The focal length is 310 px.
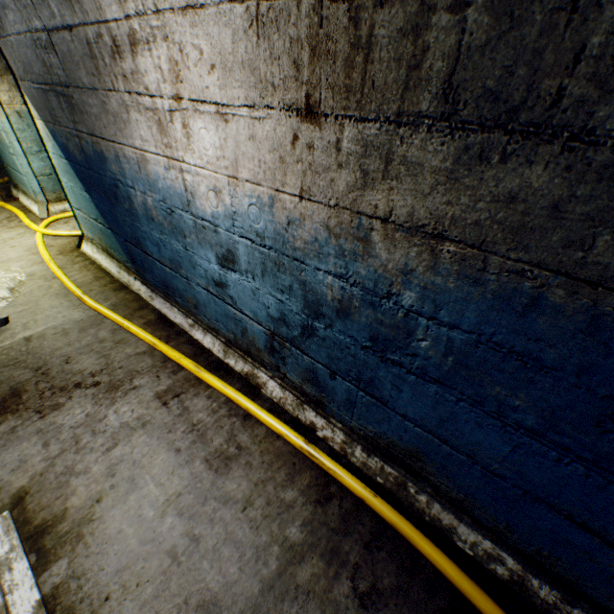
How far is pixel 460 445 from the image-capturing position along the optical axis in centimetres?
146

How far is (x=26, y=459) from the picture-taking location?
2.01 meters

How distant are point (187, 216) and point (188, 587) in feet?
7.05

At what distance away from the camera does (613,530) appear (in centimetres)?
115

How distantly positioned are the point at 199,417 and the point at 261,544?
95 cm

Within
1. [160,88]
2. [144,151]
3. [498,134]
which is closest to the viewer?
[498,134]

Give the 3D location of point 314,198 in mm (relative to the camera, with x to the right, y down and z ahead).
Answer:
(32, -485, 1368)

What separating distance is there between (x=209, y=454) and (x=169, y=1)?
8.06ft

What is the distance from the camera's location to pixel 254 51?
1226 millimetres

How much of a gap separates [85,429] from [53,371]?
30.3 inches

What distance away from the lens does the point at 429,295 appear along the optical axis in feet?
3.98

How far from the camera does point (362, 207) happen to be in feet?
4.05

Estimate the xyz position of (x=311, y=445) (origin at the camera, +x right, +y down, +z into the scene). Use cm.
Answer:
(3, 93, 206)

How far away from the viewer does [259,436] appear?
7.14ft

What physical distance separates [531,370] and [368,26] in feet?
4.08

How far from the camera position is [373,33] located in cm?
93

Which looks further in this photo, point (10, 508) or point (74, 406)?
point (74, 406)

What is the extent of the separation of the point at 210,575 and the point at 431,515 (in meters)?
1.23

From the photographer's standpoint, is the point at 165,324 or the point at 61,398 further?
the point at 165,324

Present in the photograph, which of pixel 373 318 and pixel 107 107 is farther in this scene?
pixel 107 107

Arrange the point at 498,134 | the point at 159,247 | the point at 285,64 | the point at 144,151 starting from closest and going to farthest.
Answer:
the point at 498,134 → the point at 285,64 → the point at 144,151 → the point at 159,247

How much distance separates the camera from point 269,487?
1.90 meters

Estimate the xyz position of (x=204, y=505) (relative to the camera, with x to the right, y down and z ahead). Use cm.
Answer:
(-61, 117, 182)
